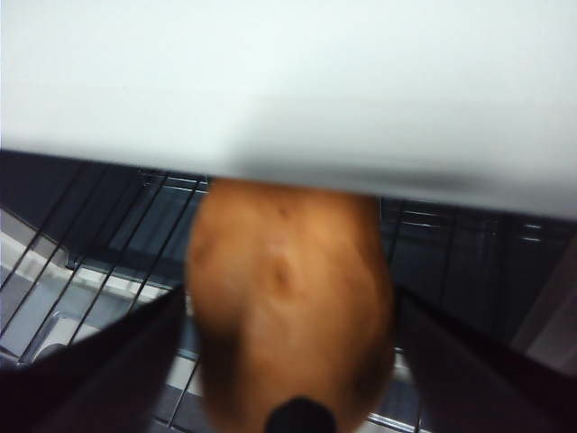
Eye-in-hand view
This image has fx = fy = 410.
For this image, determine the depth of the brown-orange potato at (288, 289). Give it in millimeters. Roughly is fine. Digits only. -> 98
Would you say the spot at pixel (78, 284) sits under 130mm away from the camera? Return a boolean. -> false
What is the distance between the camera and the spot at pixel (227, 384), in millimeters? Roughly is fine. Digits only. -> 107
